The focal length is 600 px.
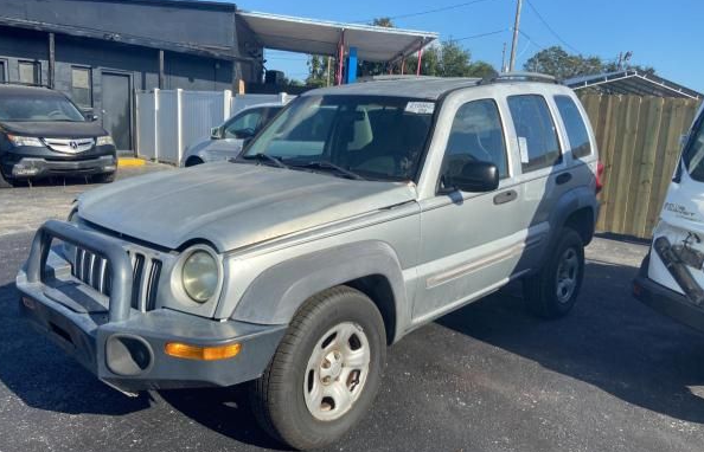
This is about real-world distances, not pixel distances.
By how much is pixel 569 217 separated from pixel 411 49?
16398mm

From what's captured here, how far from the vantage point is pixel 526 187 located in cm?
448

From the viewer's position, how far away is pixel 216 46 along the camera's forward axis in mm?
19042

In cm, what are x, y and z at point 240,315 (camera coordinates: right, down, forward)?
(-49, 39, 267)

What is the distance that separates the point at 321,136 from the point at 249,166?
1.83 ft

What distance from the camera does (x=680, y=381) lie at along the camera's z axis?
4.18 meters

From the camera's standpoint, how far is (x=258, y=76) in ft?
89.5

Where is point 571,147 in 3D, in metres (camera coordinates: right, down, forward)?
(1.89, -0.68, 5.18)

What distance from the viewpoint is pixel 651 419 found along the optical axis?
363 cm

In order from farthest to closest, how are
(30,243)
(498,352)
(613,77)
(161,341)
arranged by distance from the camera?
(613,77) > (30,243) > (498,352) > (161,341)

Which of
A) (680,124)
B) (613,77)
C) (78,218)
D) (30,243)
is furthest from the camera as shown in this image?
(613,77)

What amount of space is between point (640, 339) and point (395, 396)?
2466 mm

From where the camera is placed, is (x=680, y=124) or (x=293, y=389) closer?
(x=293, y=389)

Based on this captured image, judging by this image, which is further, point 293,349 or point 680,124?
point 680,124

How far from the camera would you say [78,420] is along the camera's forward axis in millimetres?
3284

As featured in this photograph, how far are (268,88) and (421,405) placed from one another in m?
20.9

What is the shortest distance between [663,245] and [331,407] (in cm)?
258

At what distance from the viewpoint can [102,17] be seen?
18.2 meters

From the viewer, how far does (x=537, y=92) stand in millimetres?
4939

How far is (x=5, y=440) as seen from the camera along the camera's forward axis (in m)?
3.06

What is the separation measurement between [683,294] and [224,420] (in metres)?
2.98

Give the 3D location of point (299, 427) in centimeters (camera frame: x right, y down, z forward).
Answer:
(-25, 97, 291)

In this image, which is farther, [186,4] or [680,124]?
[186,4]
